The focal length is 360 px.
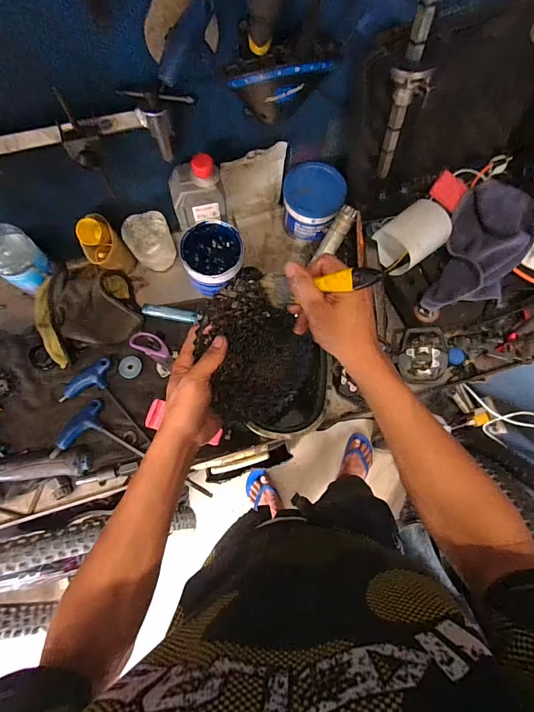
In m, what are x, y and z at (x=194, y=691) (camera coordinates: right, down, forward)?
(-0.044, 0.204, 0.220)

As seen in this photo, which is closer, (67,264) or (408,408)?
(408,408)

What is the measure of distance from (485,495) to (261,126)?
0.530 metres

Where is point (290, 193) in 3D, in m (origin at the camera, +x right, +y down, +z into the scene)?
(0.040, -0.283, 0.629)

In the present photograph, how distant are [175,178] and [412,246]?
14.67 inches

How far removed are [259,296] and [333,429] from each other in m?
1.034

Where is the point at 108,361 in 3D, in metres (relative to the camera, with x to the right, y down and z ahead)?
(-0.263, 0.009, 0.597)

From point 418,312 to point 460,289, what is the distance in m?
0.070

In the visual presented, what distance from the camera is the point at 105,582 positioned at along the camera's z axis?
35.1 centimetres

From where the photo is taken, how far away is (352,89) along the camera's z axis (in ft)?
1.656

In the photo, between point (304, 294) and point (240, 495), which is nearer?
point (304, 294)

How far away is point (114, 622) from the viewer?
0.349m

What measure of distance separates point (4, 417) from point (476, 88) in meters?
0.892

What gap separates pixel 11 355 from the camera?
61.1 centimetres

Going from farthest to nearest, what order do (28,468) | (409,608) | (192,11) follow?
1. (28,468)
2. (192,11)
3. (409,608)

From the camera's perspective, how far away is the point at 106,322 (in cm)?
62.9

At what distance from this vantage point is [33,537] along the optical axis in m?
0.715

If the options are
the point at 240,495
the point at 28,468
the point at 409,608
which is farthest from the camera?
the point at 240,495

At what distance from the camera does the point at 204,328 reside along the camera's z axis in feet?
1.386

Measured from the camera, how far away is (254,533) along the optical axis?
18.61 inches

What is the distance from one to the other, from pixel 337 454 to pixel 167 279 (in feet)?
3.233

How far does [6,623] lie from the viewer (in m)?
0.813

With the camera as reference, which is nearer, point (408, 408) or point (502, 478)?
point (408, 408)
